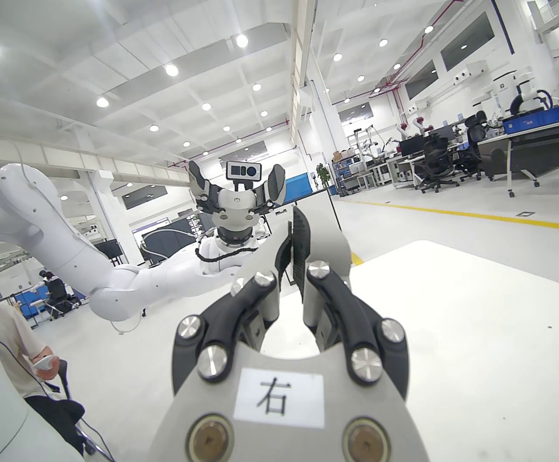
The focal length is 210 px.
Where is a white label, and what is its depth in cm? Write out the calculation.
Location: (268, 397)
Edge pixels: (237, 394), (324, 402)
Apparent size = sqrt((324 - 237)**2 + (402 - 394)**2) = 87 px
True size ~ 2.3 cm
Distance from the camera = focal length * true size / apparent size = 210 * 2.3 / 87 = 5.6 cm
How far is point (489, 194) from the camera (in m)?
2.739
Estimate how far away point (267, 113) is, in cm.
620.5
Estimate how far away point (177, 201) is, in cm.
619.4
